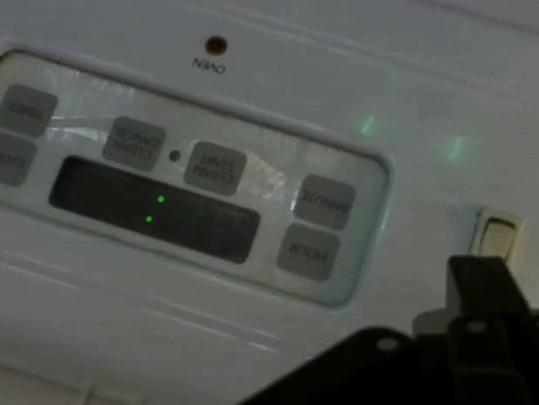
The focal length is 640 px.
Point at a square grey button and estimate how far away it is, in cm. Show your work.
Pixel: (310, 245)
Opposite edges: (282, 244), (334, 260)
Apparent span = √((334 − 282)² + (260 − 244)²) = 54 px
Real span ≈ 1.9 cm
Distance = focal length × real span ÷ apparent span = 640 × 1.9 ÷ 54 = 22.5 cm
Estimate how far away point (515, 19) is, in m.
0.304
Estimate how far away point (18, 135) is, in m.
0.221
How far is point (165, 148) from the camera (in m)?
0.221
